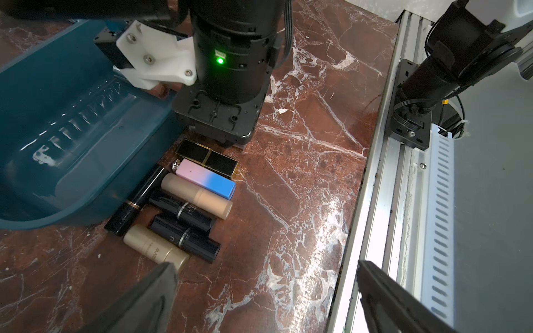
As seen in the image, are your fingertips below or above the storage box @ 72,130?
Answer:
In the image, the fingertips are below the storage box @ 72,130.
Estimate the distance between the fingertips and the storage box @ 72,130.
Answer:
It measures 30cm.
